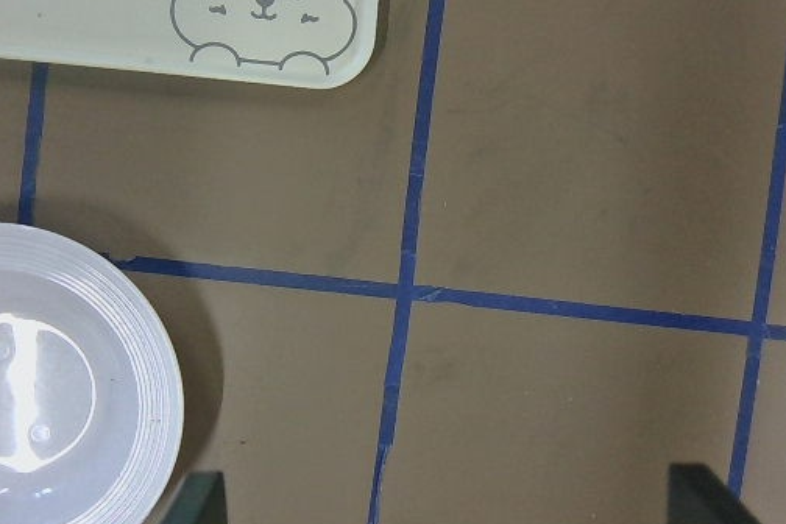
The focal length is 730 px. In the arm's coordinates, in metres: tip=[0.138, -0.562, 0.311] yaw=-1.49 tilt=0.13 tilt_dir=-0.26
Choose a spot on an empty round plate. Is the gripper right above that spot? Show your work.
Empty round plate: at (17, 426)
Where the gripper would land: (388, 316)
Offset right in the image ≈ -0.240 m
Offset up in the image ≈ -0.064 m
Image right, in the arm's axes = (cos(yaw), sin(yaw)) = (cos(-1.49), sin(-1.49)) = (0.081, -0.997)
Image up, in the arm's axes = (-sin(yaw), cos(yaw)) = (0.997, 0.081)
Move = offset right * image right + offset up * image up = -0.240 * (0.081, -0.997) + (-0.064) * (0.997, 0.081) = (-0.083, 0.234) m
New position = tip + move = (0.138, -0.562) + (-0.083, 0.234) = (0.055, -0.328) m
Length of the move = sqrt((-0.083)^2 + 0.234^2) = 0.248 m
Lined up (within 0.02 m)? 0.248 >= 0.02, so no
